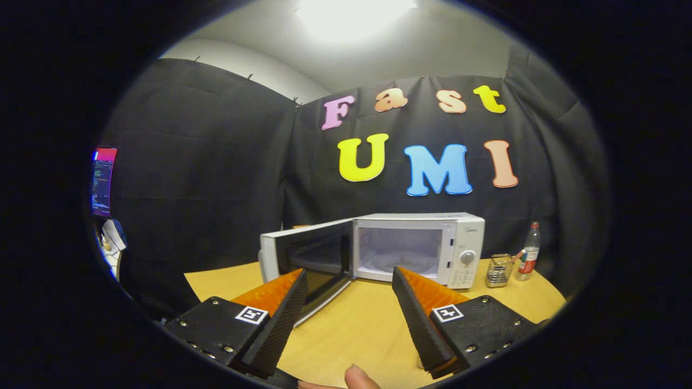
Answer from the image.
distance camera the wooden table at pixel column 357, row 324 27.8 cm.
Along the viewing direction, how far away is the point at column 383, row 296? 40.1 cm.
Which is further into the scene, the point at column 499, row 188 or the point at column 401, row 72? The point at column 401, row 72.
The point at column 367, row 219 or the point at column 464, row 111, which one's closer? The point at column 367, row 219.
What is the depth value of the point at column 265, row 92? 105.0 cm.
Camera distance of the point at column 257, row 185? 101.8 cm.
